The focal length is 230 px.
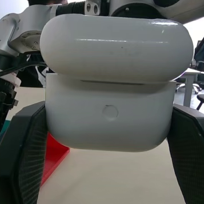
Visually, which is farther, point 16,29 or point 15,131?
point 16,29

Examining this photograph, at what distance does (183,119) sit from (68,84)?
1.73 inches

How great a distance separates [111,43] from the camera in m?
0.074

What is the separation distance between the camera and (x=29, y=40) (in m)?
0.321

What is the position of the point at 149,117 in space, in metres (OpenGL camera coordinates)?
(0.018, -0.006, -0.085)

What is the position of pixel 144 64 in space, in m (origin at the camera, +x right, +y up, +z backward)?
(0.014, 0.012, -0.075)

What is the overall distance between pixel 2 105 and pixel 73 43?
29.0 cm

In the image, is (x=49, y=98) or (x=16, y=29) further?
(x=16, y=29)

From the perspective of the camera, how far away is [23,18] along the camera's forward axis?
1.055 ft

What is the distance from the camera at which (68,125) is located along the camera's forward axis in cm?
8.7

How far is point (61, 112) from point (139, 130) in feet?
0.099

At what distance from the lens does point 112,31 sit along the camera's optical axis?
75 mm

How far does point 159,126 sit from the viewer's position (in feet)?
0.283

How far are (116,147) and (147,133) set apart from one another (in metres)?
0.013

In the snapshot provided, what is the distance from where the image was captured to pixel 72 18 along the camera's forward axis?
0.077 metres

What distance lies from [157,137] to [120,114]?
0.66 inches

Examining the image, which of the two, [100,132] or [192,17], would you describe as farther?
[192,17]

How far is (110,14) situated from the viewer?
0.295 m

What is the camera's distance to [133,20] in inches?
3.09

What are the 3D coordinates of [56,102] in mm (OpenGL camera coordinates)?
(-18, 0, -86)

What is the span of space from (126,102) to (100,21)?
3.1cm
